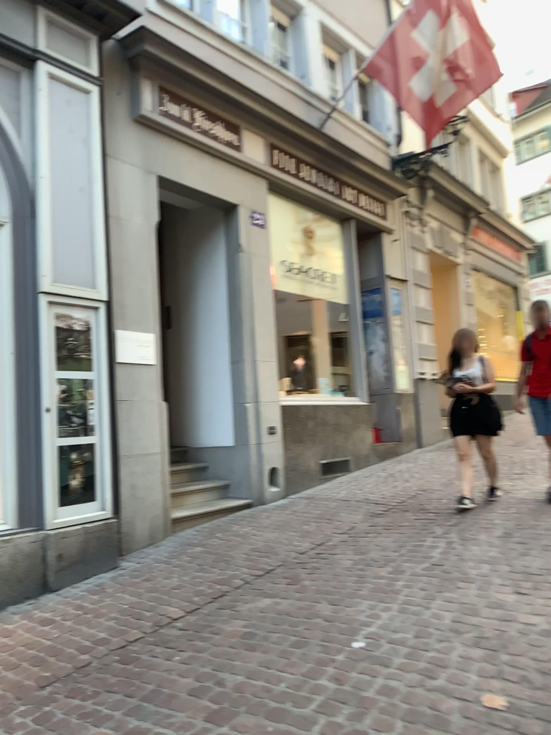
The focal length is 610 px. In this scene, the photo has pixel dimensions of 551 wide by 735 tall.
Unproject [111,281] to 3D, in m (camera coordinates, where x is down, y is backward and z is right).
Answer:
(-0.62, -4.84, -1.29)

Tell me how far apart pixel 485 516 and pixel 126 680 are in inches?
114

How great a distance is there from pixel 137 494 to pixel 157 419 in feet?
2.01

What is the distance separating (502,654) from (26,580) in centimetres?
289

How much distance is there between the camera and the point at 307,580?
12.0ft

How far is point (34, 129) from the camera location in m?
4.33

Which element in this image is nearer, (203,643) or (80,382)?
(203,643)

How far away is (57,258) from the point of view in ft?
14.4

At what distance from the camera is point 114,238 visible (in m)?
4.86

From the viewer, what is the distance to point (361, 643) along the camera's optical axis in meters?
2.72

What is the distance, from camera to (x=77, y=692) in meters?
2.60

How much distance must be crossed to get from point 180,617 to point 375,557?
52.4 inches

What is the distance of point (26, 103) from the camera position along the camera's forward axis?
4.34 metres

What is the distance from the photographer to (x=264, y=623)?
3078 mm

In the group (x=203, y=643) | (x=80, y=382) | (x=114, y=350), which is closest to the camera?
(x=203, y=643)

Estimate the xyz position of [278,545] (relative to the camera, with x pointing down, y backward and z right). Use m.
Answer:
(1.37, -4.49, 0.03)

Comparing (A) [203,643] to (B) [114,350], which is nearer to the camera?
(A) [203,643]

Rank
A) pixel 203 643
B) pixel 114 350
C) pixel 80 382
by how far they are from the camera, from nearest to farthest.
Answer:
pixel 203 643, pixel 80 382, pixel 114 350

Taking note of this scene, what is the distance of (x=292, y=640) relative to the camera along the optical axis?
2832 millimetres

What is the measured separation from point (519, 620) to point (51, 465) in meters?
2.98

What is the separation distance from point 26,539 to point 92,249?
6.98 ft

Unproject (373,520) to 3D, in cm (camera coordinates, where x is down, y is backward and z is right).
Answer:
(127, -483, 79)
